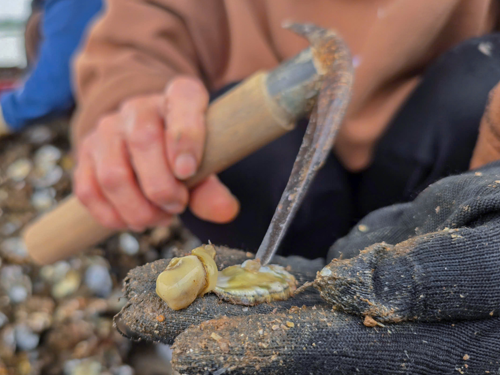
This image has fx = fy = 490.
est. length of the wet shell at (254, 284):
3.3 centimeters
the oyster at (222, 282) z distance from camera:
20.7 centimeters
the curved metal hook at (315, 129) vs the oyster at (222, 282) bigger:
The curved metal hook
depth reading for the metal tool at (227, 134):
26.4 centimeters
